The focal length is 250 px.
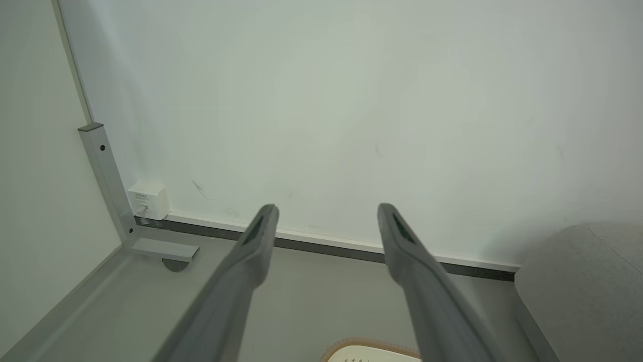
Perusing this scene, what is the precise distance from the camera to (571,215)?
63.8 cm

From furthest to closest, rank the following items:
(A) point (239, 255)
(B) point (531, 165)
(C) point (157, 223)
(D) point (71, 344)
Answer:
1. (C) point (157, 223)
2. (B) point (531, 165)
3. (D) point (71, 344)
4. (A) point (239, 255)

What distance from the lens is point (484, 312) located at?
0.651 metres

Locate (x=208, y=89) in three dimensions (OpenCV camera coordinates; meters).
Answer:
(-0.263, -0.237, 0.561)

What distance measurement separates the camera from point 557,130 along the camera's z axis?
0.536 meters

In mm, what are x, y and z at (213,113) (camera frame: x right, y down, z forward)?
(-264, -189, 589)

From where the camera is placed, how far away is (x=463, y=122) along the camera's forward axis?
1.801ft

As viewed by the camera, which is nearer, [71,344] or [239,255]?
[239,255]

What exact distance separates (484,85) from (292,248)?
65.4 centimetres

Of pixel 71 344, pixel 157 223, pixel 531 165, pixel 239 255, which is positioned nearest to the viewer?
pixel 239 255

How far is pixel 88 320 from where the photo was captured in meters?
0.520

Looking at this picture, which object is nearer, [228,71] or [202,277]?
[228,71]

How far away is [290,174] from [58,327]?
61.5 centimetres

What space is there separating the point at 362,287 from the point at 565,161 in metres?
0.599

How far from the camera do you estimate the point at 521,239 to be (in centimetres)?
69.2

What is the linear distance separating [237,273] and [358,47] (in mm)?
538

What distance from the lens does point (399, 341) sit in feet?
1.860

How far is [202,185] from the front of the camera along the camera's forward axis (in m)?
0.694

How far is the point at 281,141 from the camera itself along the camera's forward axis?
61.0 cm

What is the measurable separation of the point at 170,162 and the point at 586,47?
3.250 feet

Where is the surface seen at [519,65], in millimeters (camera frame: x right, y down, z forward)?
(403, -258, 482)

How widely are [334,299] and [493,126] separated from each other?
572 mm

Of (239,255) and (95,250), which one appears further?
(95,250)
